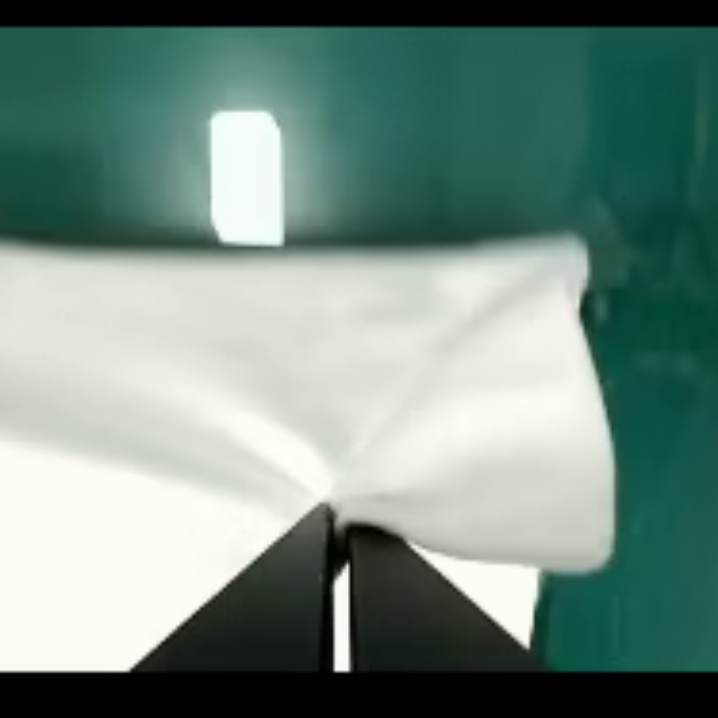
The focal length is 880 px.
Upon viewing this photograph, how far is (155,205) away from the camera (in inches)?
9.60

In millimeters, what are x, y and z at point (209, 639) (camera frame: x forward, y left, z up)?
(108, 19, -35)

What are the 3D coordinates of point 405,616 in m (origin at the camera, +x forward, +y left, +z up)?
(0.117, -0.006, -0.034)

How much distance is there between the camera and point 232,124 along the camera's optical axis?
0.23m

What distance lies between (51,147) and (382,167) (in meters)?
0.09

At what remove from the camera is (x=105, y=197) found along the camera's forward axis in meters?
0.24

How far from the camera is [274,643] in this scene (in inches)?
4.25

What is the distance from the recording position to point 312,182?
0.774ft

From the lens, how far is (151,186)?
24.2 cm

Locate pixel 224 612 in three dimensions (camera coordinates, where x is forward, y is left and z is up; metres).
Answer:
(0.116, 0.018, -0.034)

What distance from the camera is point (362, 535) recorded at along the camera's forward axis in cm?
14.6

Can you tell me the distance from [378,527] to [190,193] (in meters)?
0.13

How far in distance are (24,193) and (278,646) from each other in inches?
7.31

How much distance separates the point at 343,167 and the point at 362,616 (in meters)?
0.14

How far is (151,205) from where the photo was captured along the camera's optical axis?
24.4 cm

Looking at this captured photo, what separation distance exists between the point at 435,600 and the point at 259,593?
0.03 m

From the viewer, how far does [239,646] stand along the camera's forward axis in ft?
0.35
